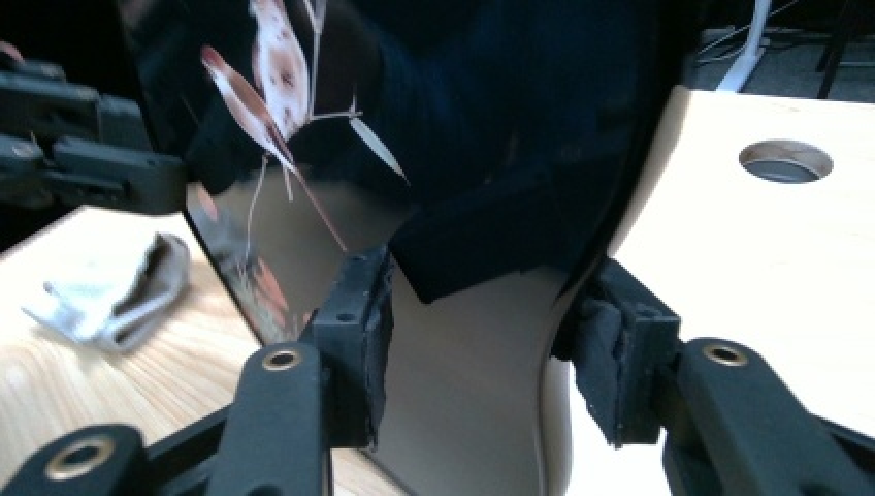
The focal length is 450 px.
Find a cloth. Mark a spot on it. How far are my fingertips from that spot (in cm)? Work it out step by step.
Where the fingertips would meet: at (472, 274), depth ≈ 11.2 cm
Cloth: at (104, 304), depth ≈ 29.5 cm
Forward = object depth - fingertip depth = 29.5 - 11.2 = 18.3 cm
Right of the fingertips ≈ -22.9 cm
Down from the fingertips ≈ 3.1 cm
Total distance = √(forward² + right² + down²) = √(18.3² + (-22.9)² + 3.1²) = 29.5 cm
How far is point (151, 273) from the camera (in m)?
0.307
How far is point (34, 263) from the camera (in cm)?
39.6
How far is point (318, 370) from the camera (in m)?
0.064
